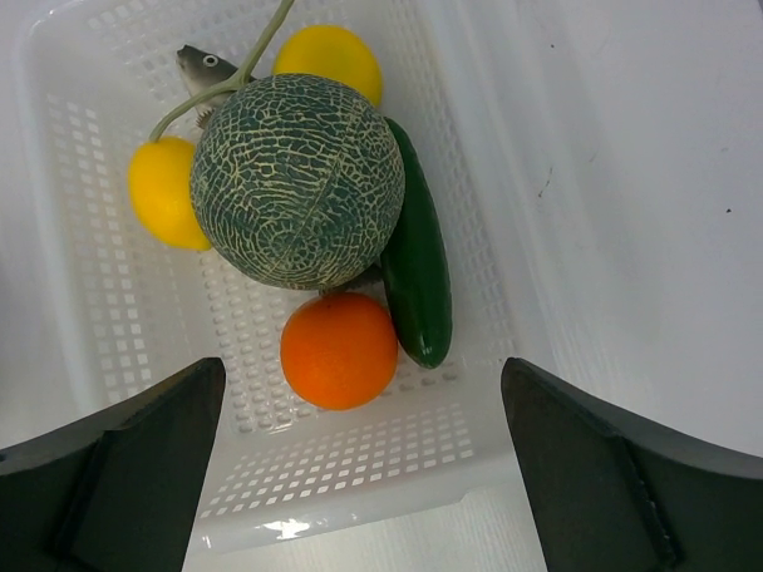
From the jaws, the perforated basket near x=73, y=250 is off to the left as seen in the photo.
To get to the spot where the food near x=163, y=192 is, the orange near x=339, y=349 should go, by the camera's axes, 11.8 cm left, 10.0 cm up and 3.6 cm forward.
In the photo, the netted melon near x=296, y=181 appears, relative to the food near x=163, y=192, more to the right.
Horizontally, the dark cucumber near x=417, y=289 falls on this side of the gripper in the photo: right
